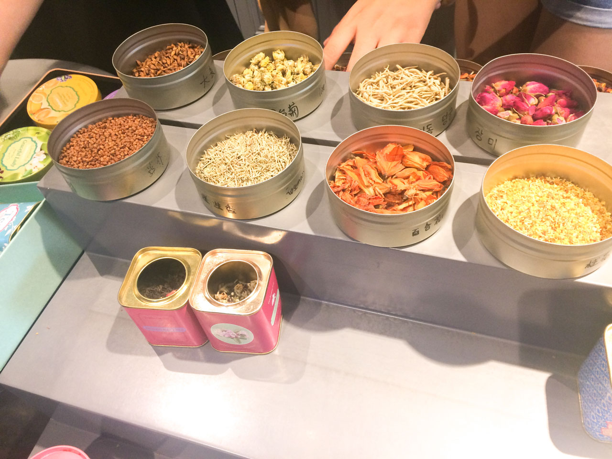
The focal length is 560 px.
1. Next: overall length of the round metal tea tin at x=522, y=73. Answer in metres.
roughly 0.129 m
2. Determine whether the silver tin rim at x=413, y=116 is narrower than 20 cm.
yes
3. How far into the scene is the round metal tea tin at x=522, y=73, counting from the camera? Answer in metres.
roughly 0.569 m
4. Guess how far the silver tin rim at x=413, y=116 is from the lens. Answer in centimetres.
roughly 53.5 cm
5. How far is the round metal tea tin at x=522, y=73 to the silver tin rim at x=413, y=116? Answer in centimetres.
roughly 13.3 cm
